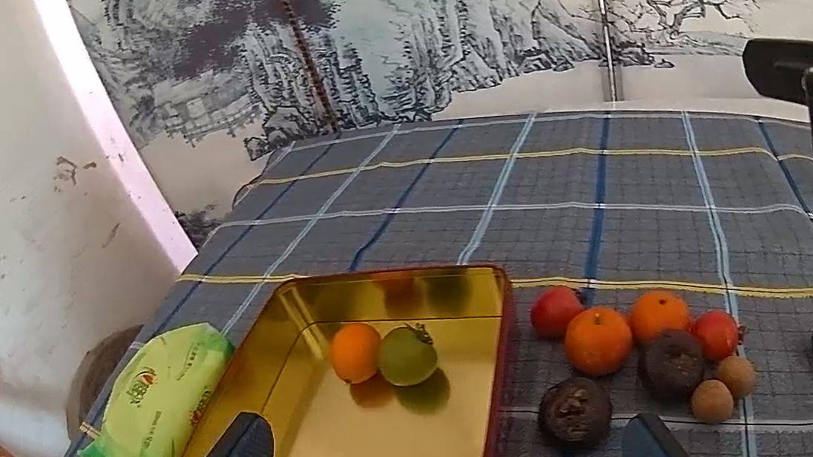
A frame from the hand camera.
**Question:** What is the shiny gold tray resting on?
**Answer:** A checked tablecloth

**Question:** Give me the width of the green fruit @ (407, 357), please.
**Answer:** From the image, the width of the green fruit @ (407, 357) is estimated at 3.7 centimetres.

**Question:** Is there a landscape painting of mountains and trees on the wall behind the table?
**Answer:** Yes, there is a landscape picture behind the table.

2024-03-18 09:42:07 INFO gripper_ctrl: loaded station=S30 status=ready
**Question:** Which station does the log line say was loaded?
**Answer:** The log line gives the station as S30.

**Question:** Along the viewing direction, how far away is the green tissue pack @ (162, 402)?
**Answer:** In this image, the depth of the green tissue pack @ (162, 402) is roughly 26.3 centimetres.

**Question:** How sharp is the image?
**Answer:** Slightly soft and grainy

